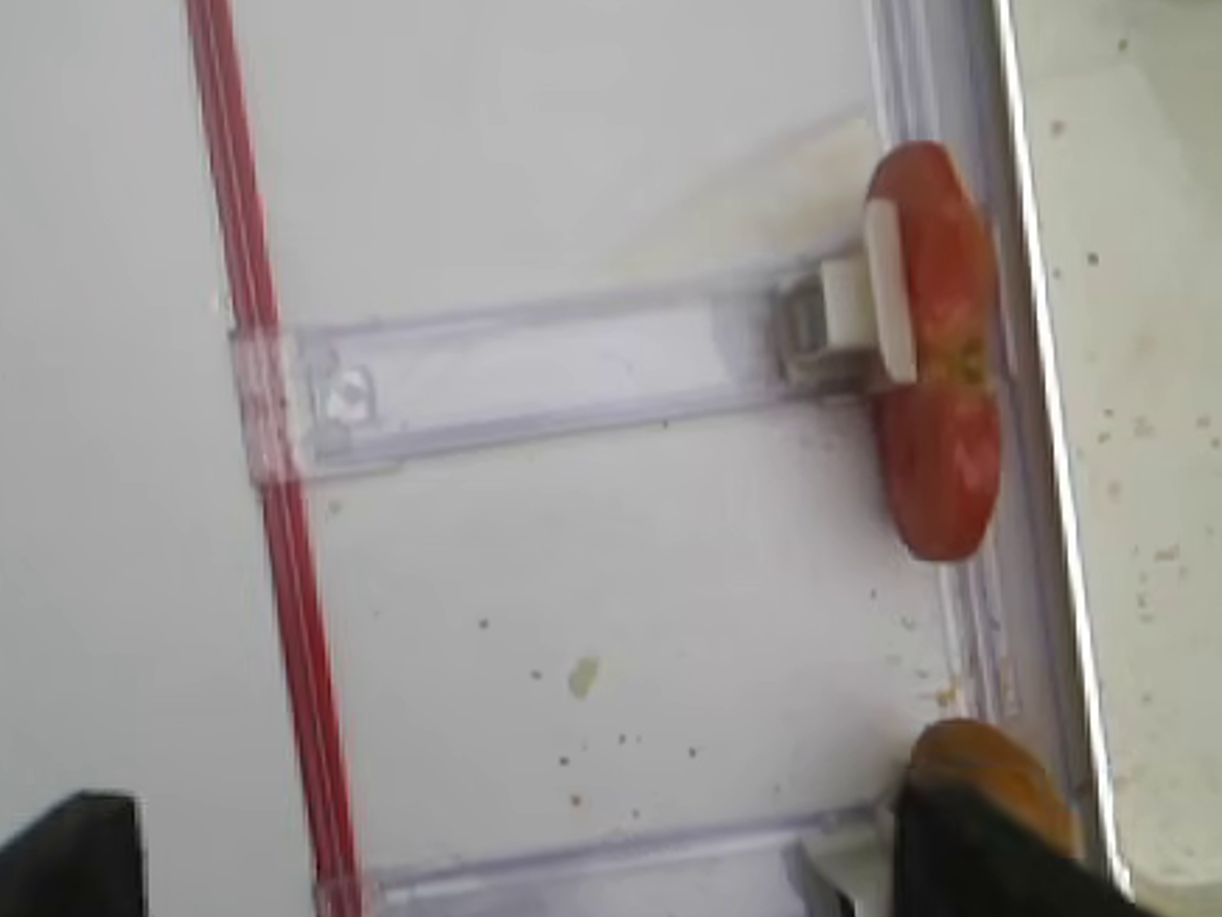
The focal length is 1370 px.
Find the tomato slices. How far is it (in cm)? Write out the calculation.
Location: (934, 354)
Edge pixels: (923, 140), (943, 561)
Size in the image = √((943 - 923)² + (561 - 140)²) = 421 px
Actual size ≈ 9.0 cm
Distance = focal length · actual size / size in the image = 1370 · 9.0 / 421 = 29.3 cm
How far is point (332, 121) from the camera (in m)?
0.34
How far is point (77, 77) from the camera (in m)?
0.34
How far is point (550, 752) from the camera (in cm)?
34.7
